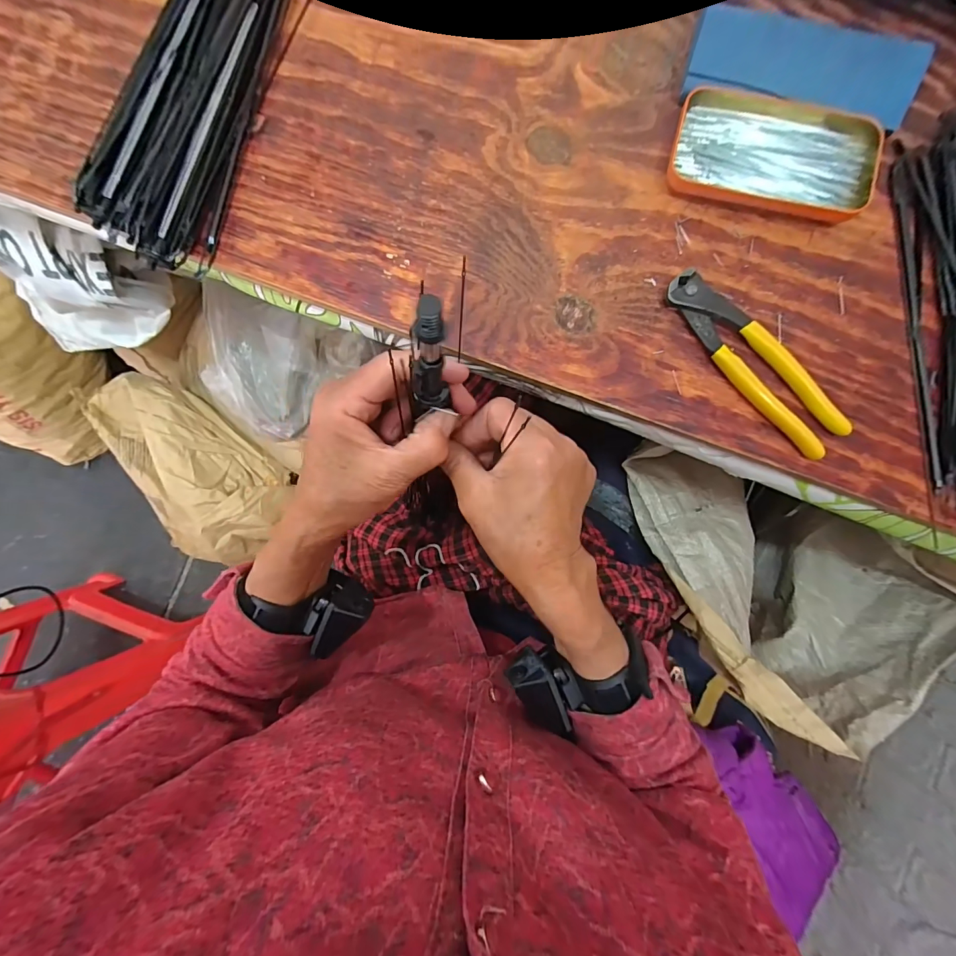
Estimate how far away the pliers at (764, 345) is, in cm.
30.8
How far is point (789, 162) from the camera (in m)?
0.301
